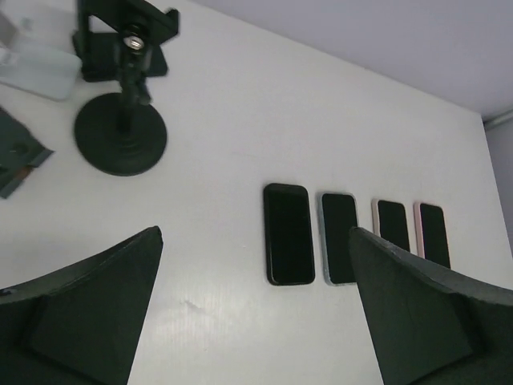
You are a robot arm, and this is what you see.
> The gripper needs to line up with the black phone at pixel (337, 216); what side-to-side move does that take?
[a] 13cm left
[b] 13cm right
[b] 13cm right
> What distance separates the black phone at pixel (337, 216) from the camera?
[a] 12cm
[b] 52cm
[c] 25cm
[b] 52cm
